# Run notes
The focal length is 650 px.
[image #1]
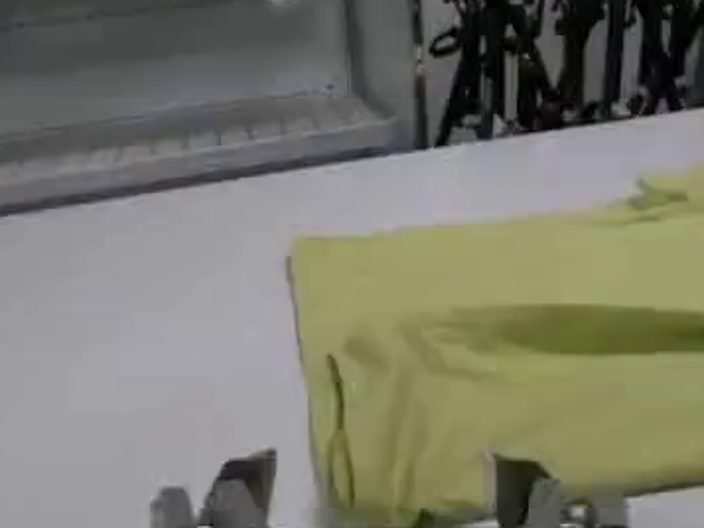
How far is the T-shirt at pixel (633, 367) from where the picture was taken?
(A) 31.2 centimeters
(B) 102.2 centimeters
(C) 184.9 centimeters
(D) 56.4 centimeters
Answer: (A)
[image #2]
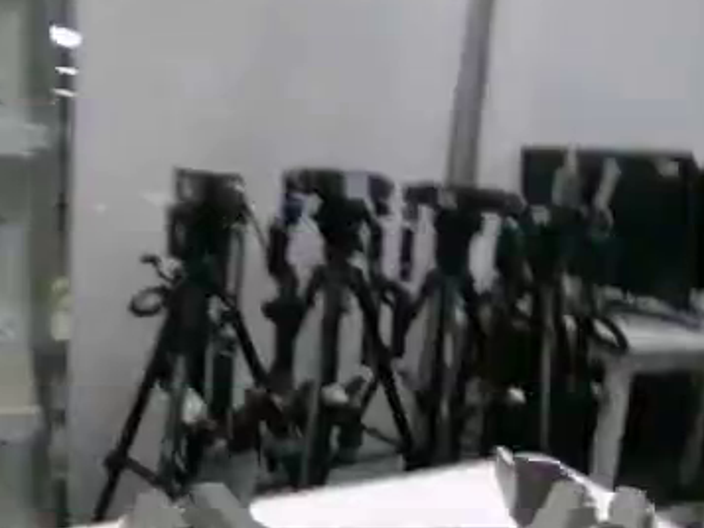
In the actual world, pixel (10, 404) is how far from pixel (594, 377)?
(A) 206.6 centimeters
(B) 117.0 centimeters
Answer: (B)
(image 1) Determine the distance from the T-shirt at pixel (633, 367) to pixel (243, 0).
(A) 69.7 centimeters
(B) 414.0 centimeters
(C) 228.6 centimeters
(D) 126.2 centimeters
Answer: (D)
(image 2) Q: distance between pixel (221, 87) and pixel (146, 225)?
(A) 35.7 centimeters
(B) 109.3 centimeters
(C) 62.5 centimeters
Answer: (A)
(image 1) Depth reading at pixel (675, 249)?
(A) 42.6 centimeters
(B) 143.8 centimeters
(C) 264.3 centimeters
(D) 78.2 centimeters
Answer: (A)
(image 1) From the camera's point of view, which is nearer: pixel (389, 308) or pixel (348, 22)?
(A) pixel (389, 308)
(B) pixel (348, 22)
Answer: (A)
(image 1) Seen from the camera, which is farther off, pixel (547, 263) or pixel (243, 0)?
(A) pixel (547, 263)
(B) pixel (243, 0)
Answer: (B)
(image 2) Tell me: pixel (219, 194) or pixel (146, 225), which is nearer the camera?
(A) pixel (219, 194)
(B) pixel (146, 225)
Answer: (A)
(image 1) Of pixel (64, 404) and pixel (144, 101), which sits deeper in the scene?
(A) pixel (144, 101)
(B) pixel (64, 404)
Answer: (A)
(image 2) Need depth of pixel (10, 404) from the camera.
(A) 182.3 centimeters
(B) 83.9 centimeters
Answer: (B)
